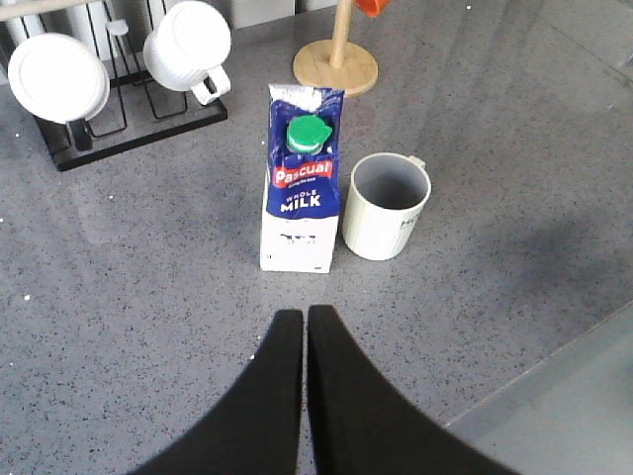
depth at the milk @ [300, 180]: 41.4 cm.
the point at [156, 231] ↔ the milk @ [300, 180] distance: 22.5 cm.
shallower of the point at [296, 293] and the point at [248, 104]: The point at [296, 293].
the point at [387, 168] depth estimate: 52.8 cm.
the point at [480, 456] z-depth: 6.2 cm.
